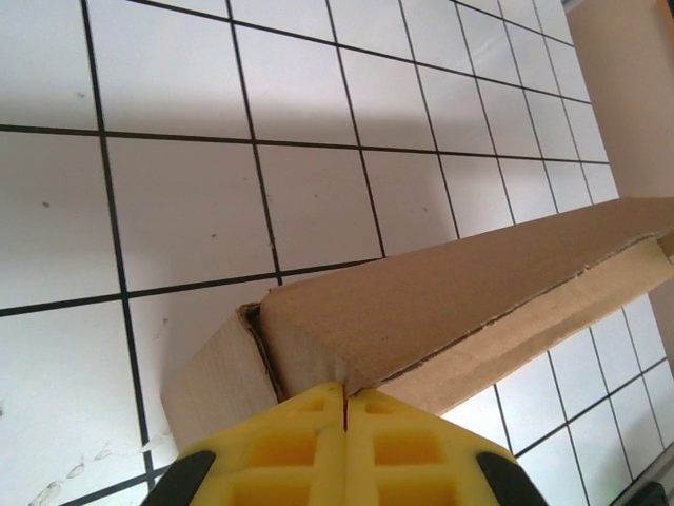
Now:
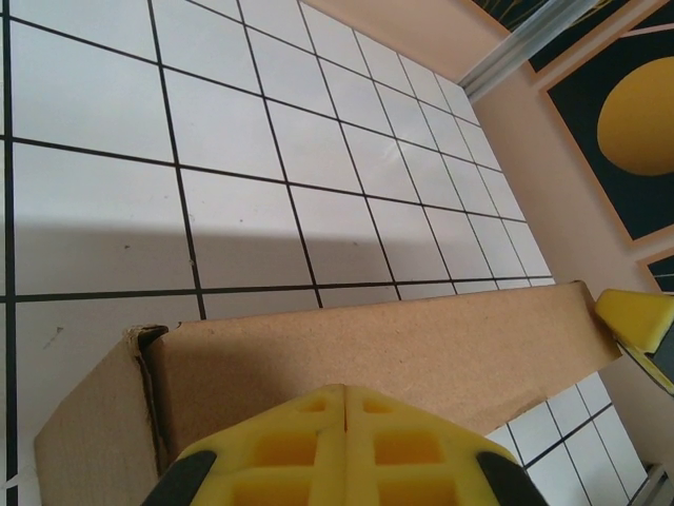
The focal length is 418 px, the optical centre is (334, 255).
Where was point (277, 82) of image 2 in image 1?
[351, 23]
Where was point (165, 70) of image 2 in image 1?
[237, 26]
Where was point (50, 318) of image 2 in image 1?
[156, 311]
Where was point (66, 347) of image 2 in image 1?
[172, 335]
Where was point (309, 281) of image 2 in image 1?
[378, 254]
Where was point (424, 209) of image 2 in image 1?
[499, 160]
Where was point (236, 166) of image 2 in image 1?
[310, 134]
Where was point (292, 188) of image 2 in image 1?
[364, 153]
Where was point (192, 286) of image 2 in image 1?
[272, 269]
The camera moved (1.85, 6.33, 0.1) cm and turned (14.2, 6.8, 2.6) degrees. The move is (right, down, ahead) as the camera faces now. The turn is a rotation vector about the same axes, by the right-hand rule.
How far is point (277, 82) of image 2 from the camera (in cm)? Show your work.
Match in image 1: (351, 23)
Lens distortion: small
Without the rotation = (351, 23) rotated by (-14.2, -6.8, -2.6) degrees = (294, 144)
Disparity in y = 144 − 82 = 62 px
Pixels from centre = 144 − 255 = -111 px
Depth = (focal length × move down − pixels from centre × move ahead) ÷ disparity = (418 × 6.33 − (-111) × 0.1) ÷ 62 = (2645.94 − (-11.1)) ÷ 62 = 2657.04 ÷ 62 = 42.9 cm
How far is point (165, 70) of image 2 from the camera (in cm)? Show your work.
Match in image 1: (237, 26)
Lens distortion: small
Without the rotation = (237, 26) rotated by (-14.2, -6.8, -2.6) degrees = (187, 147)
Disparity in y = 147 − 70 = 77 px
Pixels from centre = 147 − 255 = -108 px
Depth = (focal length × move down − pixels from centre × move ahead) ÷ disparity = (418 × 6.33 − (-108) × 0.1) ÷ 77 = (2645.94 − (-10.8)) ÷ 77 = 2656.74 ÷ 77 = 34.5 cm
